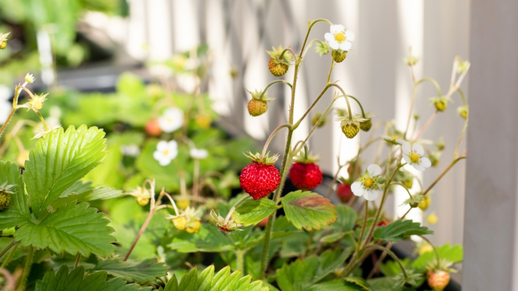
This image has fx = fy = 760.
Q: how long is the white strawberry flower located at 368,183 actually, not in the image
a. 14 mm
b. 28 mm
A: a
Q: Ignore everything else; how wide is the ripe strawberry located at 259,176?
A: 14 mm.
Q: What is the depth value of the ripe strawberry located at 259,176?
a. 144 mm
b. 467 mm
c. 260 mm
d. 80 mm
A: c
